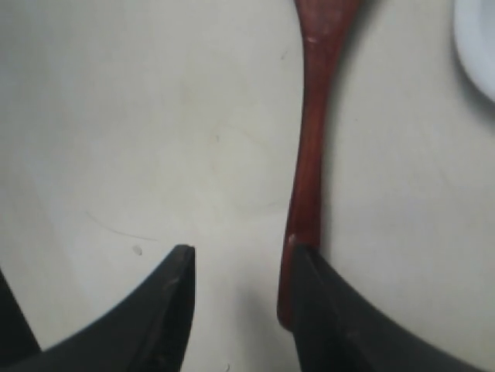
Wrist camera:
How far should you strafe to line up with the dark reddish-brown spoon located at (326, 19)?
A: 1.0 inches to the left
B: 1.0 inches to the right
B
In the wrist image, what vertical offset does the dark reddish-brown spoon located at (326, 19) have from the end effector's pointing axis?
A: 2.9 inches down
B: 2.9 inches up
B
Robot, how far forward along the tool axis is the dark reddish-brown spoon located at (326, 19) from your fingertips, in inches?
0.9 inches.
